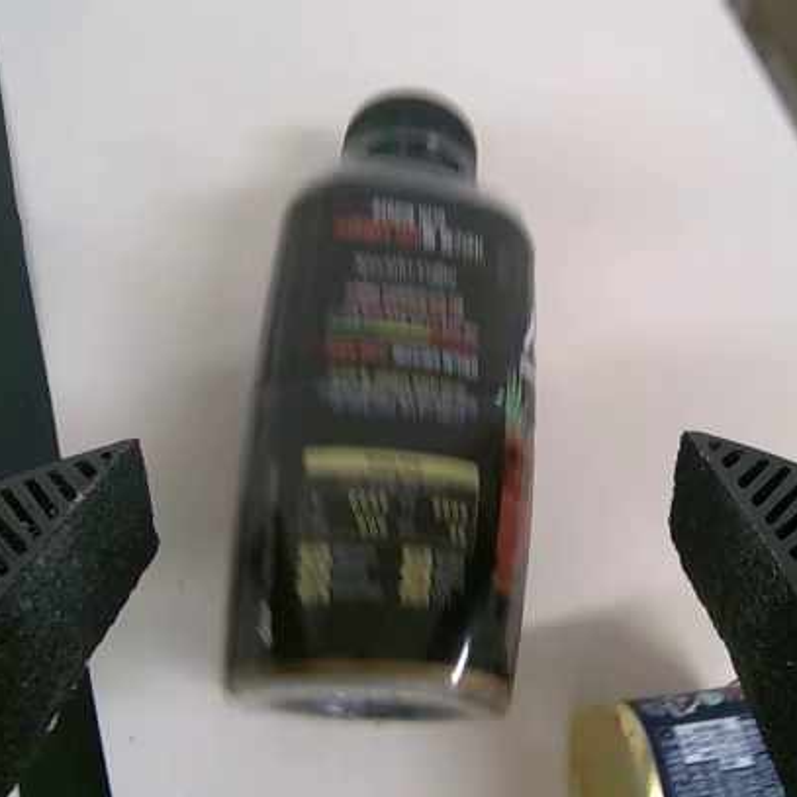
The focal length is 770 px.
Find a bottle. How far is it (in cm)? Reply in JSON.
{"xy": [382, 543], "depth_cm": 14.5}
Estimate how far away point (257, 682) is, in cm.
14.1
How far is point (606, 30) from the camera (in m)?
0.322
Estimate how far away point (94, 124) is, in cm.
24.2
